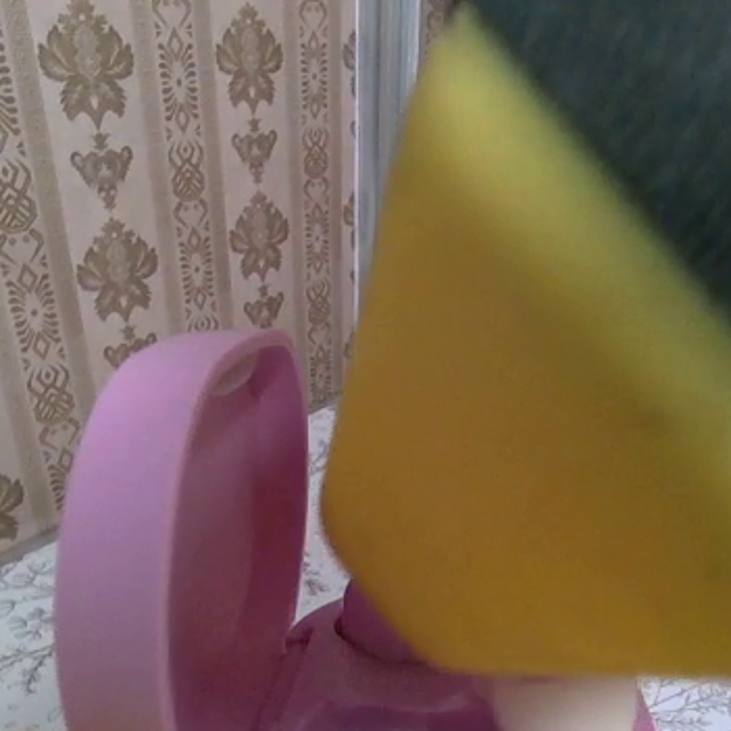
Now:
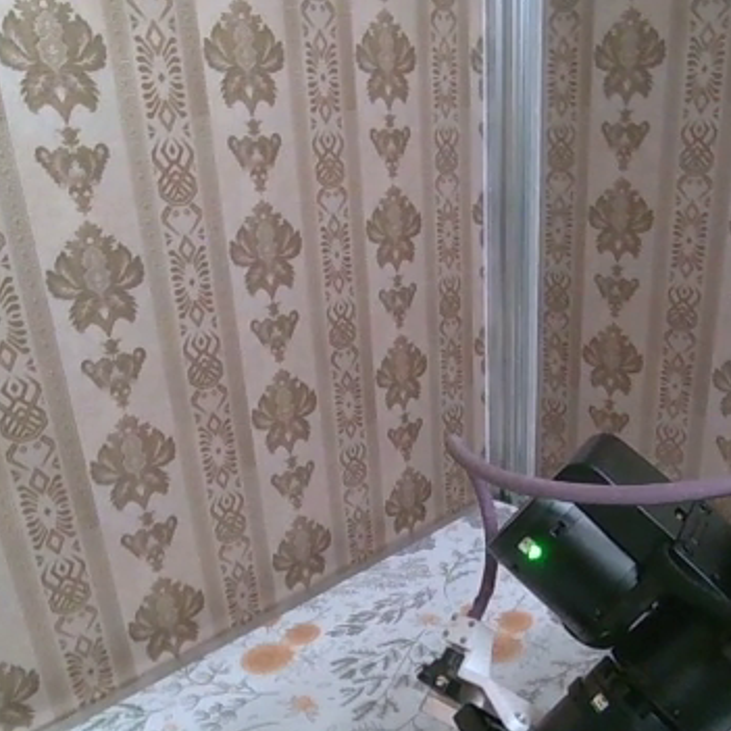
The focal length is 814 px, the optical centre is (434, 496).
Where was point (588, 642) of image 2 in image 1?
moved
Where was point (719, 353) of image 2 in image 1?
hidden
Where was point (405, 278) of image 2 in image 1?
[263, 122]
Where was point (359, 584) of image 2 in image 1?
hidden
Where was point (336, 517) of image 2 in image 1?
hidden
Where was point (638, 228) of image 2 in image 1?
hidden
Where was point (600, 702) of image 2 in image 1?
moved
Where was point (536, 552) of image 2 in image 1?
moved
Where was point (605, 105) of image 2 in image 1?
out of view
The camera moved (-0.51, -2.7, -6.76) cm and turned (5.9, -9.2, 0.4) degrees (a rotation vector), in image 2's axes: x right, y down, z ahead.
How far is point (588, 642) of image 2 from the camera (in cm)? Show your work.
In image 1: it moved, so can't triangulate
Estimated depth ≈ 34.3 cm
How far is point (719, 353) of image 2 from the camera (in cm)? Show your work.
In image 1: hidden, so can't triangulate
Estimated depth ≈ 72.8 cm
